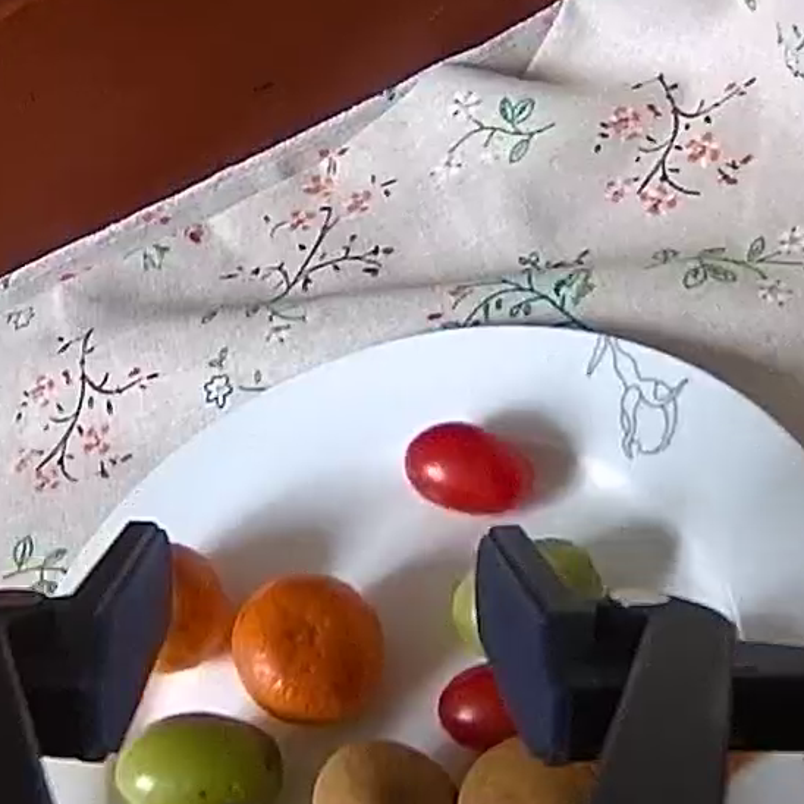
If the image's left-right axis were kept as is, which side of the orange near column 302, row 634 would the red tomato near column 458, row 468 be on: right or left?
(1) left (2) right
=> 2
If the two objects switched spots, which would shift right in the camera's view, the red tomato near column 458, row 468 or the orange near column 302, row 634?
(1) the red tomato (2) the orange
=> 2
